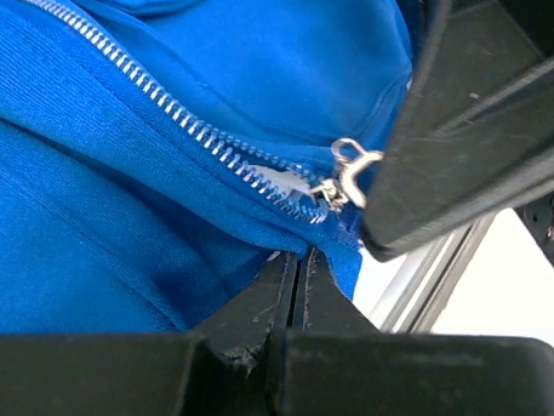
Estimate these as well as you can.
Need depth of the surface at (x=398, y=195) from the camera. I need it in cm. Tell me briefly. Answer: The surface at (x=398, y=195) sits about 11.9 centimetres away.
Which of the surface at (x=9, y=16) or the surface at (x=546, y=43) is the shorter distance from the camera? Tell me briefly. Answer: It looks like the surface at (x=546, y=43) is nearer.
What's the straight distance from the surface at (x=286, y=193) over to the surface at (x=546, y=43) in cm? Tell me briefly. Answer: Just about 8.9 centimetres.
